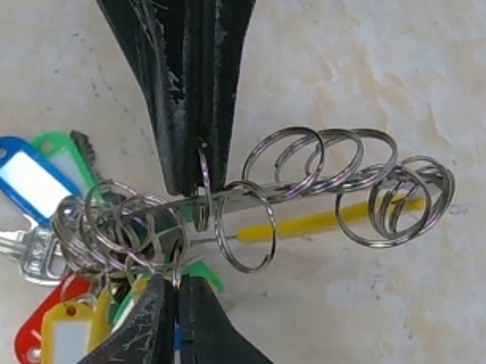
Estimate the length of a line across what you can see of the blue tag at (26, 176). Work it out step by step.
Actual size ≈ 2.2 cm
Edge pixels: (8, 197), (44, 157)
Size in the image = sqrt((44 - 8)^2 + (197 - 157)^2) = 54 px
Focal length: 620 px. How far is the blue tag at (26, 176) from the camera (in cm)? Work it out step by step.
Distance = focal length * actual size / size in the image = 620 * 2.2 / 54 = 25.3 cm
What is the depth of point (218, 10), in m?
0.13
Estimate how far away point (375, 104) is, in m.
0.31
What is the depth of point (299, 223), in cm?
27.4
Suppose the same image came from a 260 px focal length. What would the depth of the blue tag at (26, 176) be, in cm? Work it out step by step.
Distance = focal length * actual size / size in the image = 260 * 2.2 / 54 = 10.6 cm
